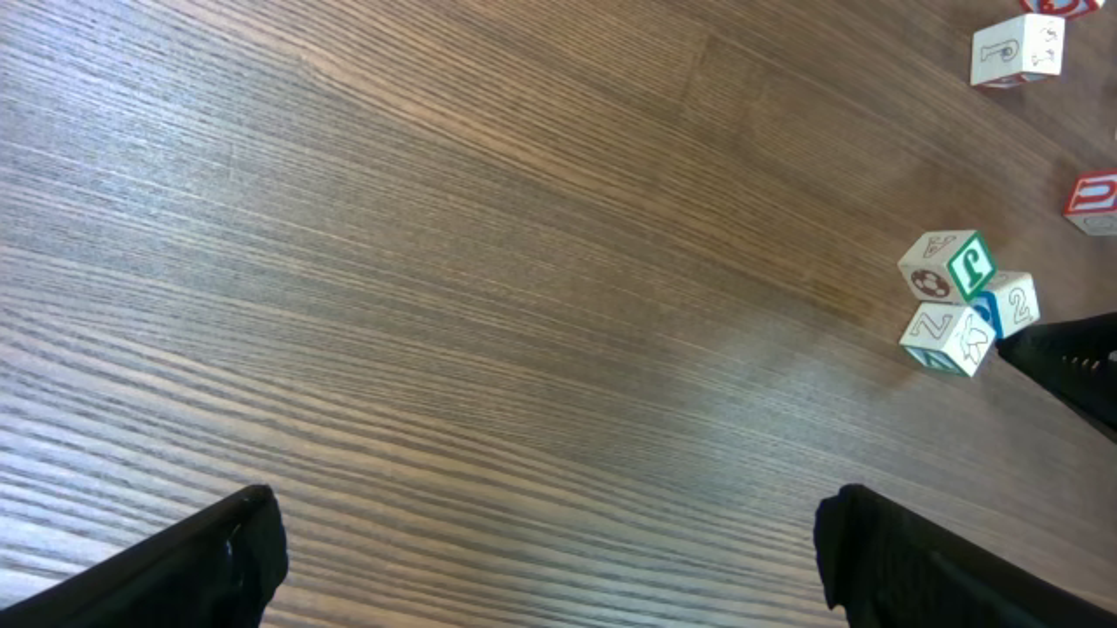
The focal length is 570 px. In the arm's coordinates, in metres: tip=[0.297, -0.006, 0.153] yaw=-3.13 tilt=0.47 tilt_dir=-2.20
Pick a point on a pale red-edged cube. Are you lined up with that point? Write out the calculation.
Pale red-edged cube: pixel (1091, 203)
Going straight down, the gripper lands at: (447, 358)
Error right in the image ≈ 0.401 m
Error up in the image ≈ 0.088 m
Image right, in the arm's axes = (cos(yaw), sin(yaw)) = (cos(-3.13), sin(-3.13)) = (-1.000, -0.012)
Image up, in the arm's axes = (-sin(yaw), cos(yaw)) = (0.012, -1.000)
Move = error right * image right + error up * image up = 0.401 * (-1.000, -0.012) + 0.088 * (0.012, -1.000) = (-0.400, -0.093) m
New position = tip + move = (0.297, -0.006) + (-0.400, -0.093) = (-0.103, -0.099) m
Distance to move = sqrt((-0.400)^2 + (-0.093)^2) = 0.411 m
Lined up (within 0.02 m)? 0.411 >= 0.02, so no
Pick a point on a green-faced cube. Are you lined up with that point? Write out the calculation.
Green-faced cube: pixel (948, 337)
Going straight down, the gripper lands at: (447, 358)
Error right in the image ≈ 0.269 m
Error up in the image ≈ 0.007 m
Image right, in the arm's axes = (cos(yaw), sin(yaw)) = (cos(-3.13), sin(-3.13)) = (-1.000, -0.012)
Image up, in the arm's axes = (-sin(yaw), cos(yaw)) = (0.012, -1.000)
Move = error right * image right + error up * image up = 0.269 * (-1.000, -0.012) + 0.007 * (0.012, -1.000) = (-0.269, -0.010) m
New position = tip + move = (0.297, -0.006) + (-0.269, -0.010) = (0.028, -0.016) m
Distance to move = sqrt((-0.269)^2 + (-0.010)^2) = 0.269 m
Lined up (within 0.02 m)? 0.269 >= 0.02, so no
